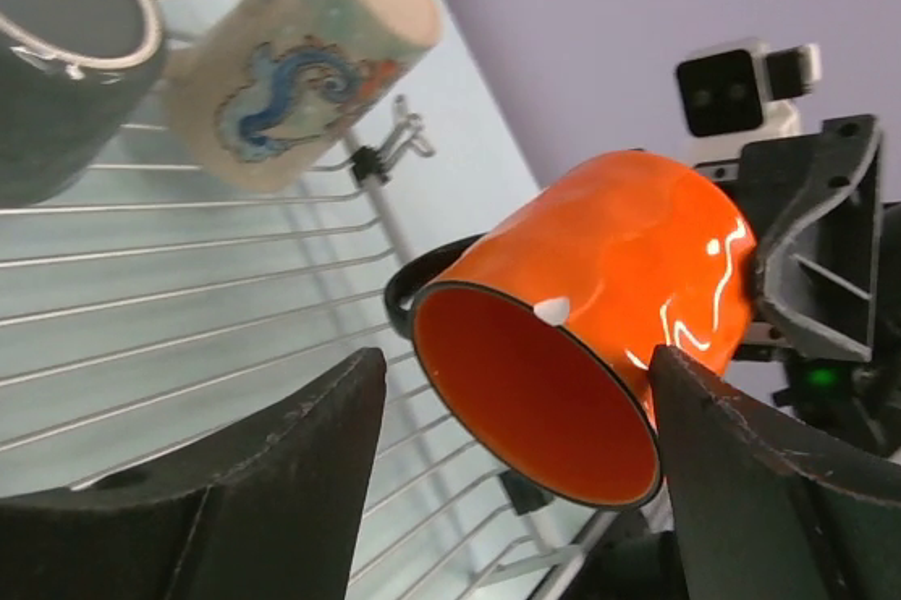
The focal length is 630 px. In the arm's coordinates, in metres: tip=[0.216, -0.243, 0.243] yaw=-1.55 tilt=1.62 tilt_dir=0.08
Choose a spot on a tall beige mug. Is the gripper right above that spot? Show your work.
Tall beige mug: pixel (335, 20)
Spot straight below the gripper: (79, 581)
Gap right in the image ≈ -0.050 m (measured in the arm's xy plane; from this camera angle, the point appears right of the landing spot)
Gap up in the image ≈ 0.203 m
Image right, in the arm's axes = (cos(yaw), sin(yaw)) = (cos(-1.55), sin(-1.55)) = (0.021, -1.000)
Image up, in the arm's axes = (-sin(yaw), cos(yaw)) = (1.000, 0.021)
Move = gap right × image right + gap up × image up = -0.050 × (0.021, -1.000) + 0.203 × (1.000, 0.021) = (0.202, 0.054) m
Goal = tip + move = (0.216, -0.243) + (0.202, 0.054) = (0.418, -0.189) m
Distance to move = √(0.202² + 0.054²) = 0.209 m
Lined up (within 0.02 m)? 0.209 ≥ 0.02, so no
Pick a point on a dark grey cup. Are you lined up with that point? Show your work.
Dark grey cup: pixel (81, 25)
Spot straight below the gripper: (79, 581)
Gap right in the image ≈ -0.118 m
Gap up in the image ≈ 0.132 m
Image right, in the arm's axes = (cos(yaw), sin(yaw)) = (cos(-1.55), sin(-1.55)) = (0.021, -1.000)
Image up, in the arm's axes = (-sin(yaw), cos(yaw)) = (1.000, 0.021)
Move = gap right × image right + gap up × image up = -0.118 × (0.021, -1.000) + 0.132 × (1.000, 0.021) = (0.130, 0.121) m
Goal = tip + move = (0.216, -0.243) + (0.130, 0.121) = (0.346, -0.122) m
Distance to move = √(0.130² + 0.121²) = 0.178 m
Lined up (within 0.02 m)? 0.178 ≥ 0.02, so no
